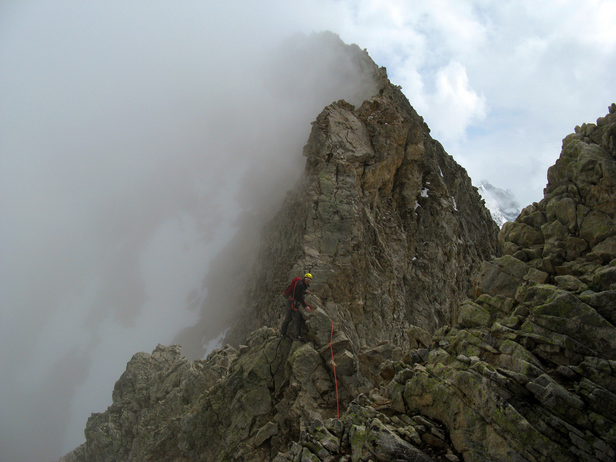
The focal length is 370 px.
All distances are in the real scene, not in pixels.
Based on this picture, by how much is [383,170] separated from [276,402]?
2153cm

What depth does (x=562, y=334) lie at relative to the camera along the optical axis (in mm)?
9750

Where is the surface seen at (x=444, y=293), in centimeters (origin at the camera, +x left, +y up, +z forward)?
(-1234, -563, 3294)

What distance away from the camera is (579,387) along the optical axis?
877 cm

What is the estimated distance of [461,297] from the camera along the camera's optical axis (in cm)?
3447

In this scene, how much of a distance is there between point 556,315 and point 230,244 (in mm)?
41475

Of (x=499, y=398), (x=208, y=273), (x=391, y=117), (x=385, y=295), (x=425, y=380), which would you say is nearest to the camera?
(x=499, y=398)

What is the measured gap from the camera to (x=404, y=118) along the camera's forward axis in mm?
35062

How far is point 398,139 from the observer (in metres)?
33.5

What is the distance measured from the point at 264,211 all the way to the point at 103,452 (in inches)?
1104

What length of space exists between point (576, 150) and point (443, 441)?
11308mm

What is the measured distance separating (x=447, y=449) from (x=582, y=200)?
9.38m

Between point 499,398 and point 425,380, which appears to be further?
point 425,380

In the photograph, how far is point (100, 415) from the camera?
30.9 m

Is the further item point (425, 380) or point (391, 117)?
point (391, 117)

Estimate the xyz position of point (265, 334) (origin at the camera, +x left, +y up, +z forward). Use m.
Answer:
(2.39, -5.76, 20.34)

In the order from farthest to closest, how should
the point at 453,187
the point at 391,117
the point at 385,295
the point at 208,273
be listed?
the point at 208,273 > the point at 453,187 > the point at 391,117 > the point at 385,295

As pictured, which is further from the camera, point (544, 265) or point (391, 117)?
point (391, 117)

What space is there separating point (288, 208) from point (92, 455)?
26.2 m

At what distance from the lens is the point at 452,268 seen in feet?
114

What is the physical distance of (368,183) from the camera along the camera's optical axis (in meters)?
31.0

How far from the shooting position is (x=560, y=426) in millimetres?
8398

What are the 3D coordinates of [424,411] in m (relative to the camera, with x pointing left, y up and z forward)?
(-3.43, -5.34, 10.80)
